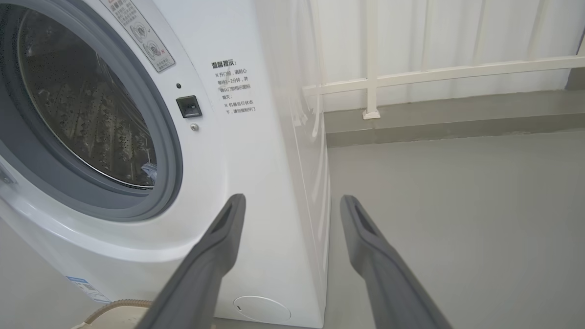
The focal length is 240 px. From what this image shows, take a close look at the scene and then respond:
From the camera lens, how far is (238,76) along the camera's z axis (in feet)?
0.687

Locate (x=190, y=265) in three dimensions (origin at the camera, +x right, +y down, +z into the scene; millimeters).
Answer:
(-31, 30, 68)

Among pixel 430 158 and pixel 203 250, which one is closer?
pixel 203 250

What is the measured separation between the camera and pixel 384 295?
0.209 feet

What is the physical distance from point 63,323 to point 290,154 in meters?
0.779

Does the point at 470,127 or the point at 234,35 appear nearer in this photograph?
the point at 234,35

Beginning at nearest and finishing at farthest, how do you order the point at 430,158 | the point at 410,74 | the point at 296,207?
the point at 296,207, the point at 430,158, the point at 410,74

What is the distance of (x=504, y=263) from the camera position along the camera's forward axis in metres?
0.513

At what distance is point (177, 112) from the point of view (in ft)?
0.849

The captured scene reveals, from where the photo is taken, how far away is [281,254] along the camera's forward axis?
328mm

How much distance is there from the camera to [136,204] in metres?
0.361

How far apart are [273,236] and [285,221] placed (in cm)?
3.5

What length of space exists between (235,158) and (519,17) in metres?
1.238

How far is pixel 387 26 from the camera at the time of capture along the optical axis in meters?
1.002

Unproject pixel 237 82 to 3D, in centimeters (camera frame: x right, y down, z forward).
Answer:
(-4.8, -7.1, 21.2)

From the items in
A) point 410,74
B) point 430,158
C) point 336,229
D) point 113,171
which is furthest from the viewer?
point 410,74

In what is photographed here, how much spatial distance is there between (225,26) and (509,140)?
1.166m

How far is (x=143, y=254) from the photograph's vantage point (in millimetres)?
403

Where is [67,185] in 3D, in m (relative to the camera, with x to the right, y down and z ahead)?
(-0.386, 0.034, 0.386)

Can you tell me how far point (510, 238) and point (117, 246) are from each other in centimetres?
86.4

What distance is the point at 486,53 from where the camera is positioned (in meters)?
0.979

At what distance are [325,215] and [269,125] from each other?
1.267 ft

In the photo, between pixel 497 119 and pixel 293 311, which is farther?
pixel 497 119
